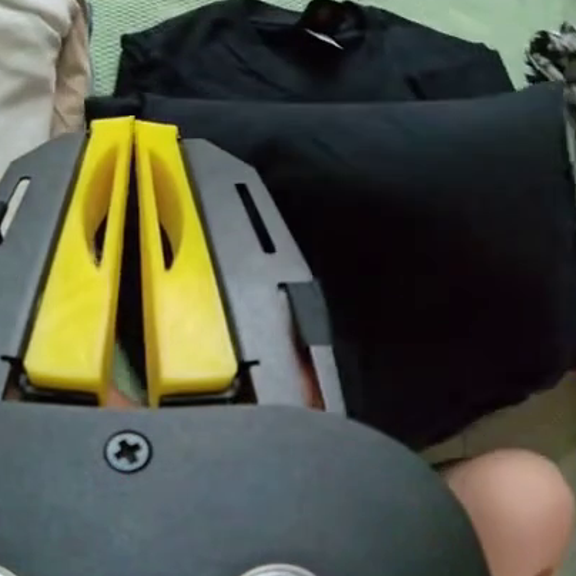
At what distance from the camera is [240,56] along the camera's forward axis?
401mm

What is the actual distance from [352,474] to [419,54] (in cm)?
58.3

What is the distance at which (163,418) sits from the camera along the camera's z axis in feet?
0.193

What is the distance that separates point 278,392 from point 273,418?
0.010 meters

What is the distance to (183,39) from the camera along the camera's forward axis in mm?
370

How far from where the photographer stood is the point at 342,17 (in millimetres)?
437

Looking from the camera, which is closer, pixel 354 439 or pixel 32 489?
pixel 32 489

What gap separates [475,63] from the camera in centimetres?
53.9

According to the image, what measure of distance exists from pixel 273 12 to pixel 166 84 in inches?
7.56

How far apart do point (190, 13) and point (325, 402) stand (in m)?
0.459

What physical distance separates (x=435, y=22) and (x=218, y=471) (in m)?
0.707

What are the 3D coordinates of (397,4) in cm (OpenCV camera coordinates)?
(20.6, -40.9, 53.2)

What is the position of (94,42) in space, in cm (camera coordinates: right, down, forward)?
(-19.4, -25.6, 33.1)

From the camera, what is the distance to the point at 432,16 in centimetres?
55.8

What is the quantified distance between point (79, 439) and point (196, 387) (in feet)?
0.078

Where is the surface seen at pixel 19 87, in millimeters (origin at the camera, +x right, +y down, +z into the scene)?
(-203, -148, 231)

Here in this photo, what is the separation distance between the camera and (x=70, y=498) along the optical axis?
4.8 cm

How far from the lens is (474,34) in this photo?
1.921ft

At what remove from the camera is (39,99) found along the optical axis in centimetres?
24.4
